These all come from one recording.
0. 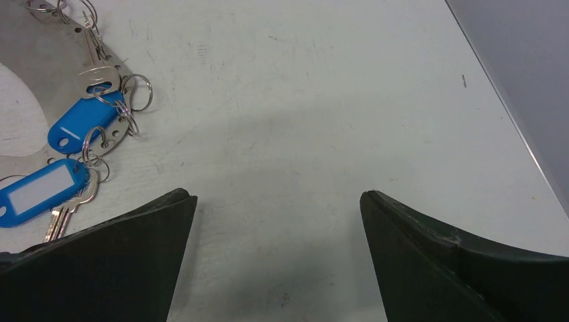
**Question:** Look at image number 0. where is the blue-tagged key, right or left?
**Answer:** Left.

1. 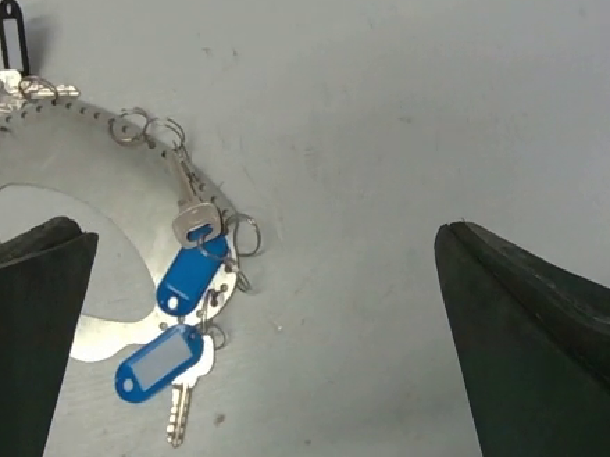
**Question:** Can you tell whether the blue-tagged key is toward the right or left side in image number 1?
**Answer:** Left.

